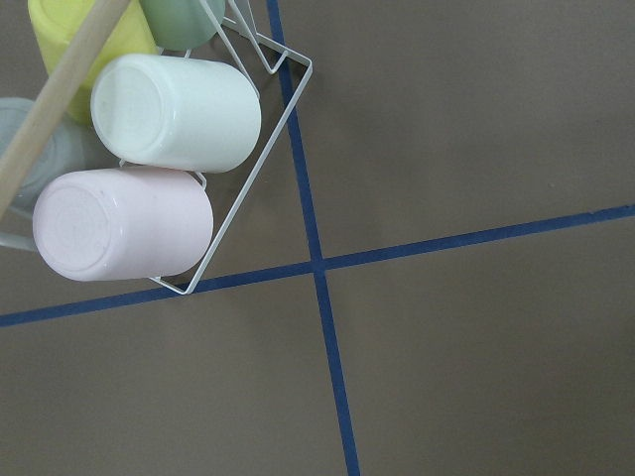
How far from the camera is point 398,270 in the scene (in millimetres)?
391

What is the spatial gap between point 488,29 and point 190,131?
0.299 meters

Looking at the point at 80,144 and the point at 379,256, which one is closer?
the point at 80,144

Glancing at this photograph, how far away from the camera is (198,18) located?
12.20 inches

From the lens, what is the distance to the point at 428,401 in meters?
0.380

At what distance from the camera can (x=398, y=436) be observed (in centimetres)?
37.8

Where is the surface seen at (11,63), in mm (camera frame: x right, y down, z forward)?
(-282, -163, 421)

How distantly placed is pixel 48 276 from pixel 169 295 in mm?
108

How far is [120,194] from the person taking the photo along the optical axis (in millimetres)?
240

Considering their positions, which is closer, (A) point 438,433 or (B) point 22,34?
(A) point 438,433

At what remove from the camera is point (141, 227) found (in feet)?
0.811

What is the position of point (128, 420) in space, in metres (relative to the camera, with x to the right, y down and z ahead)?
(-0.159, 0.151, 0.386)

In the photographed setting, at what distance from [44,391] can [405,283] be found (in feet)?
1.050

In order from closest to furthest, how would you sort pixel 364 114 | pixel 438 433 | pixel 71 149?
pixel 71 149, pixel 438 433, pixel 364 114

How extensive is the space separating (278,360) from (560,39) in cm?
37.3

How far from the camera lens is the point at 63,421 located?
1.272 feet

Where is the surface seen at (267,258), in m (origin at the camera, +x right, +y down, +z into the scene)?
(-0.043, 0.015, 0.396)

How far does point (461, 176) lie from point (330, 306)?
15.9 cm

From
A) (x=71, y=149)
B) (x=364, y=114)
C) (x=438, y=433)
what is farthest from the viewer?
(x=364, y=114)

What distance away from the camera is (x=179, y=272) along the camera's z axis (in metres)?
0.304

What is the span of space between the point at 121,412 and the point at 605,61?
51.5 cm

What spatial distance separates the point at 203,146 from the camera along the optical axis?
0.888ft

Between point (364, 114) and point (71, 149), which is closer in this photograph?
point (71, 149)
